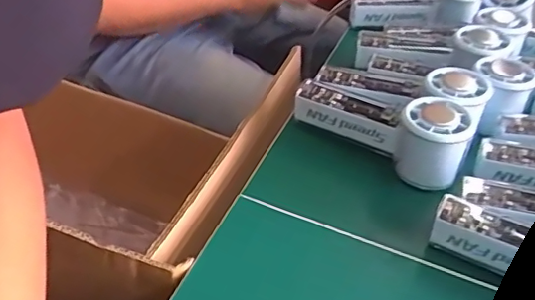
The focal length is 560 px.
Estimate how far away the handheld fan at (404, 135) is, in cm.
48.3
